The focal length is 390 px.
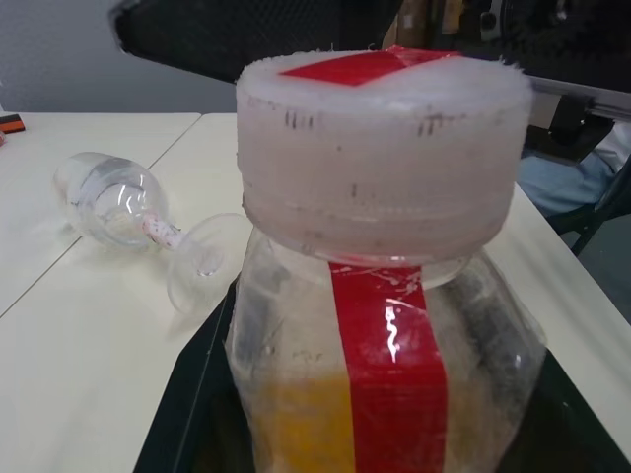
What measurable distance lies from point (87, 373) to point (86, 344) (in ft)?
0.08

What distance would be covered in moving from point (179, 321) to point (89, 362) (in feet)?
0.17

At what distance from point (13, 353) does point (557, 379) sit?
10.69 inches

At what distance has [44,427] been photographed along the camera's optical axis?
0.19 metres

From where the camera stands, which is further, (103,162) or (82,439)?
(103,162)

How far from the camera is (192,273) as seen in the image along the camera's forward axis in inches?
9.07

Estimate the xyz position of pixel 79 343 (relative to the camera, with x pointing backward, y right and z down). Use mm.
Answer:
(-227, -140, 61)

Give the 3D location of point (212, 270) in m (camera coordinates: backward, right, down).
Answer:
(-0.240, -0.064, 0.019)

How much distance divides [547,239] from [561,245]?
0.01m

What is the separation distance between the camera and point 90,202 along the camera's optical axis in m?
0.26

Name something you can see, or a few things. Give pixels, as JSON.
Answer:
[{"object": "bottle", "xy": [380, 336]}, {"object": "wine glass", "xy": [139, 211]}]

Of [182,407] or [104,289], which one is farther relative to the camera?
[104,289]

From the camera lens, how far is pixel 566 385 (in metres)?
0.07

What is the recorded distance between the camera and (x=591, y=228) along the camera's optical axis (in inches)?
36.89

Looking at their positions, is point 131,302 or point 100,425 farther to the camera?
point 131,302

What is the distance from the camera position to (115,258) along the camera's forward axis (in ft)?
0.94

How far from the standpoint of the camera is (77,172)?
26.4 centimetres

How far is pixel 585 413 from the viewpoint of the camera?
6.2 cm
